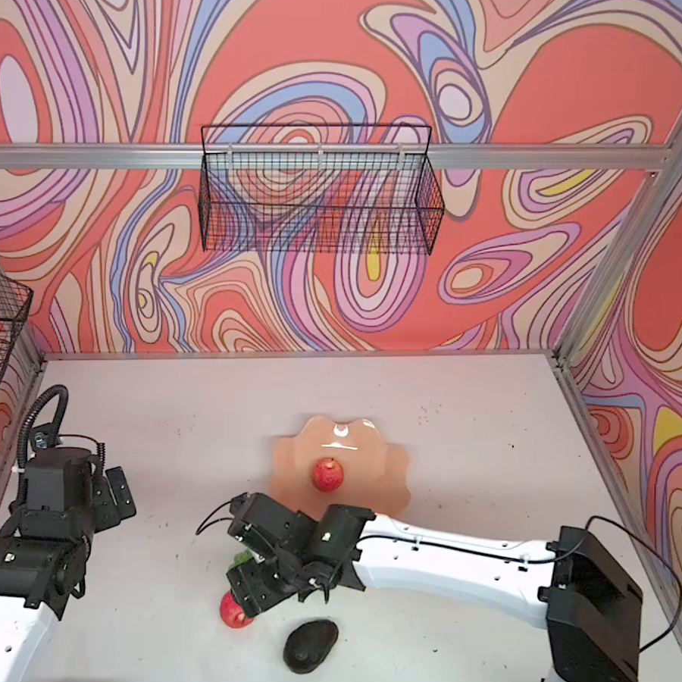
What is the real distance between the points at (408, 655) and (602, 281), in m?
0.830
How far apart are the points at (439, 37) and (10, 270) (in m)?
0.862
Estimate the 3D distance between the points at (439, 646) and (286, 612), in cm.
23.8
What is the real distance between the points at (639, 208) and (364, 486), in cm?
70.2
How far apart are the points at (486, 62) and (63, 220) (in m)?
0.756
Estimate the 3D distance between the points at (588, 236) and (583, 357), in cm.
28.2
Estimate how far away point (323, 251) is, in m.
1.108
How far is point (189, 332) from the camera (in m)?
1.229
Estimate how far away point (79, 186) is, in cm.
98.0
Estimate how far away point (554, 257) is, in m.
1.113
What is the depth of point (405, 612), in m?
0.880
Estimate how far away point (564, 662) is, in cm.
47.4
